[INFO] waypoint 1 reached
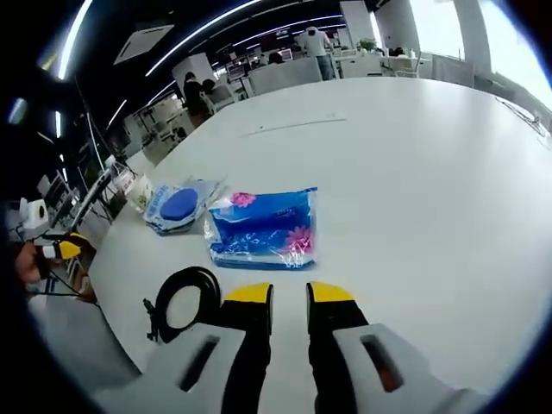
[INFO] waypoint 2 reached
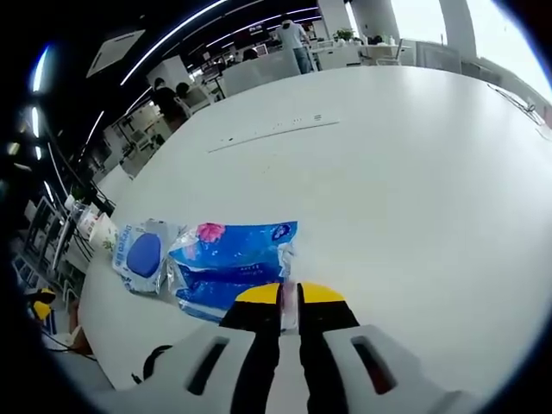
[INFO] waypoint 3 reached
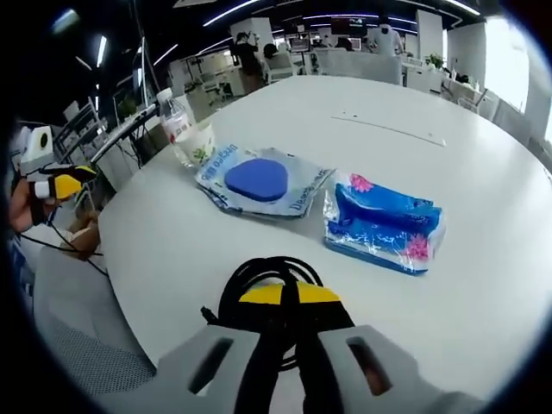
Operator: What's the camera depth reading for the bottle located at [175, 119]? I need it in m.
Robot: 0.277 m
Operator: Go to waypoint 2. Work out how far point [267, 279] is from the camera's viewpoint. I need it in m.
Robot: 0.138 m
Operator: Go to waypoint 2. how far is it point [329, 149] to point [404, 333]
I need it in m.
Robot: 0.244 m
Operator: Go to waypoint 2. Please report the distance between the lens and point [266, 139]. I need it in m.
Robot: 0.330 m
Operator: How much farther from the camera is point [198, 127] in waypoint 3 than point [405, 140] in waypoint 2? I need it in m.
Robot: 0.090 m
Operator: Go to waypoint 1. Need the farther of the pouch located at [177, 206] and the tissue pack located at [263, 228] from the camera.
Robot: the pouch
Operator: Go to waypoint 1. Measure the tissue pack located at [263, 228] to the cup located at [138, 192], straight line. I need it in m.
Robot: 0.333 m
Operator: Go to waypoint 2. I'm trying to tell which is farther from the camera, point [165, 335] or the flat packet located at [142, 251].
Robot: the flat packet located at [142, 251]
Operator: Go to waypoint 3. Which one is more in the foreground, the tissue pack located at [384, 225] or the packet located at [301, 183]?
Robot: the tissue pack
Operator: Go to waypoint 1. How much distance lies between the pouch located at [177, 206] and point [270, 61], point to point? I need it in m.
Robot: 2.987 m
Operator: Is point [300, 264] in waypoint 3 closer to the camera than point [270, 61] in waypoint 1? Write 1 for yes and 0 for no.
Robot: 1
